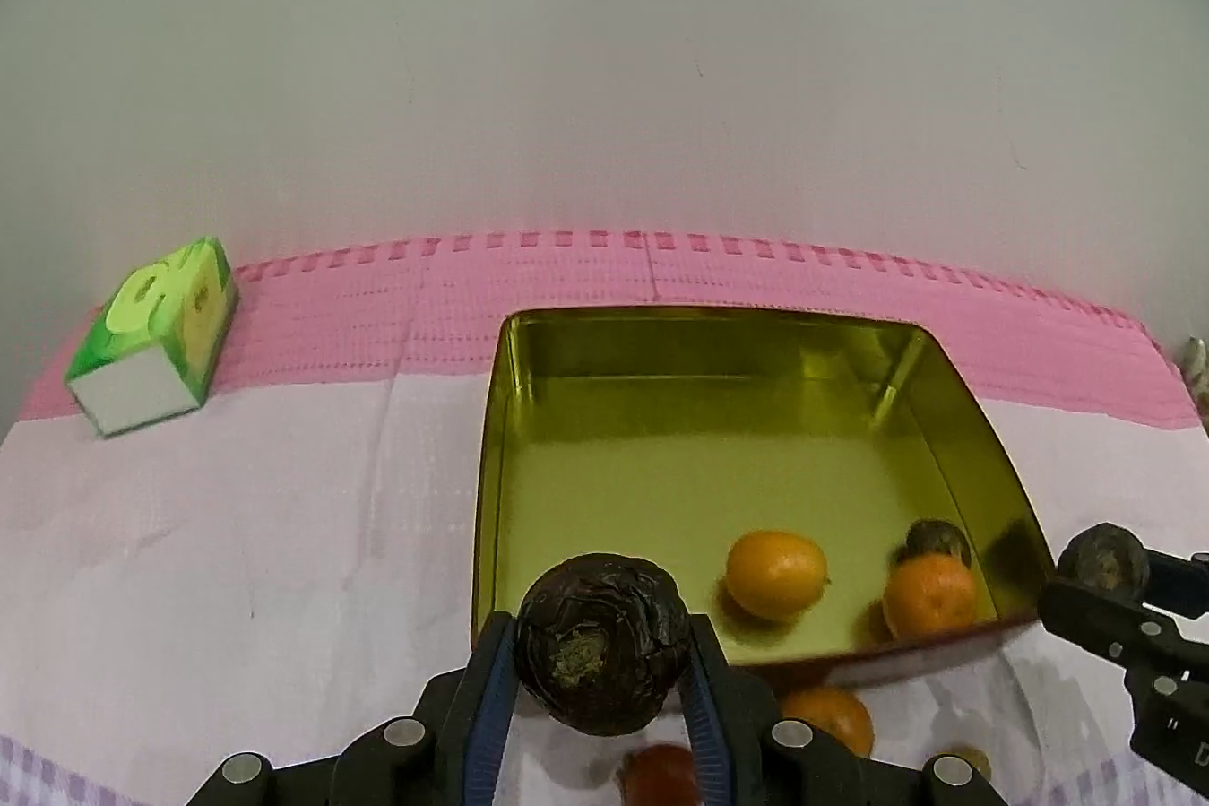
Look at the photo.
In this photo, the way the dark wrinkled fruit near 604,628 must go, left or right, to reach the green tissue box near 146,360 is left.
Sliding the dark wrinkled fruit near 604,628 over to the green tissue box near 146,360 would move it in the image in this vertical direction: up.
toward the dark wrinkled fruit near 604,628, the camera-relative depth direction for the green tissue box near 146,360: closer
